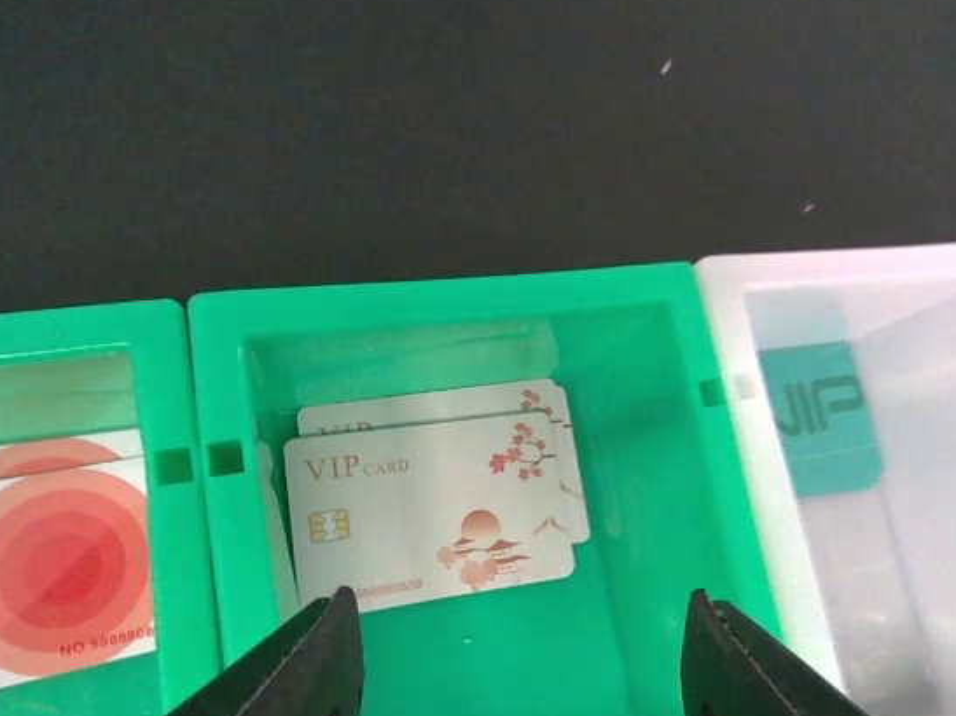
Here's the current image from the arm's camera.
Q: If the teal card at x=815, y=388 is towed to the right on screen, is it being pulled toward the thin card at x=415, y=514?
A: no
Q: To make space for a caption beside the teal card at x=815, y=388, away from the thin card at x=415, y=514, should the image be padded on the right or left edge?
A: right
